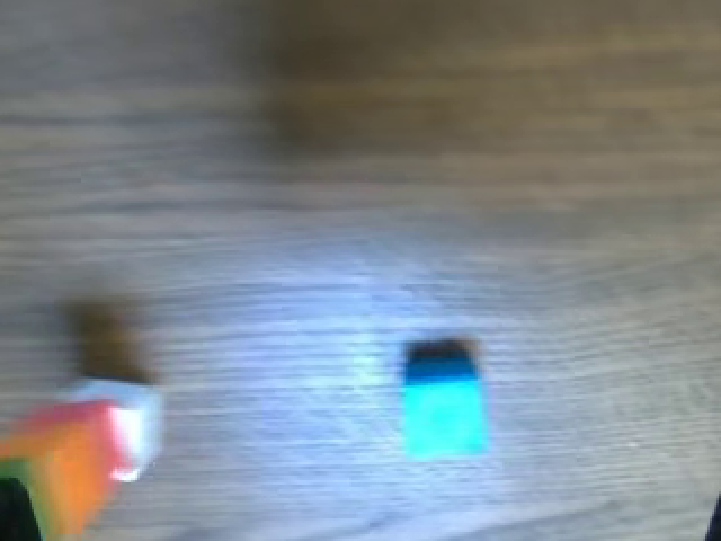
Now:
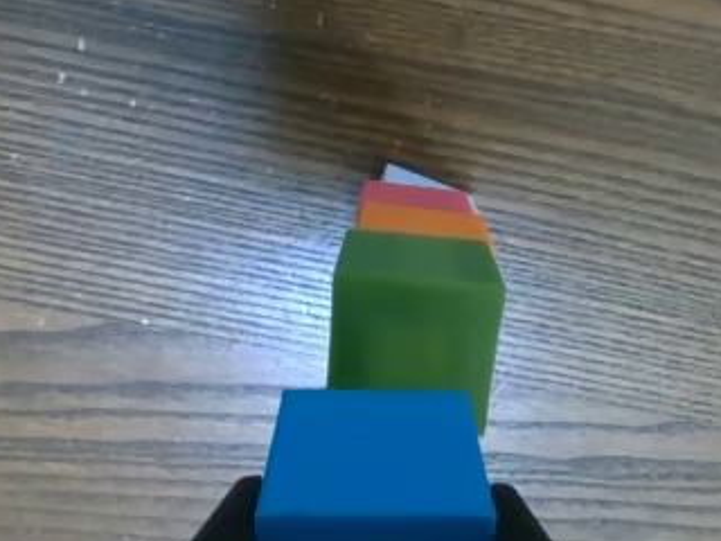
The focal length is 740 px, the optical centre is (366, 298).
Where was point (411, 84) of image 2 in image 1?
[89, 320]
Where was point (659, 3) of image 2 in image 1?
[238, 221]
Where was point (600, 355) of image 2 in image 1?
[301, 480]
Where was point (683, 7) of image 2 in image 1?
[256, 219]
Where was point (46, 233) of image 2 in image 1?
out of view
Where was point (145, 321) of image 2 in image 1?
out of view
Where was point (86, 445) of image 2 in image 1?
out of view
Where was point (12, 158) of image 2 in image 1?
out of view
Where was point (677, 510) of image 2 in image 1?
out of view
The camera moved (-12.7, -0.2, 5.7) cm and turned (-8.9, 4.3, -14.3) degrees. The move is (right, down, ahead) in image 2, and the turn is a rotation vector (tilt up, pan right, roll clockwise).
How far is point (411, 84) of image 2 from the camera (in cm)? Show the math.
Same point in image 1: (89, 320)
Lens distortion: small
Without the rotation = (89, 320) rotated by (8.9, -4.3, 14.3) degrees = (37, 125)
Shift in x = 37 - 411 = -374 px
Pixels from centre = 37 - 366 = -329 px
Depth = (focal length × move right - pixels from centre × move ahead) / shift = (740 × (-12.7) - (-329) × 5.7) / (-374) = (-9398 - (-1875.3)) / (-374) = -7522.7 / (-374) = 20.1 cm
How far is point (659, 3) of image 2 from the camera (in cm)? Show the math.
Same point in image 1: (238, 221)
Lens distortion: small
Without the rotation = (238, 221) rotated by (8.9, -4.3, 14.3) degrees = (214, 63)
Shift in x = 214 - 659 = -445 px
Pixels from centre = 214 - 366 = -152 px
Depth = (focal length × move right - pixels from centre × move ahead) / shift = (740 × (-12.7) - (-152) × 5.7) / (-445) = (-9398 - (-866.4)) / (-445) = -8531.6 / (-445) = 19.2 cm
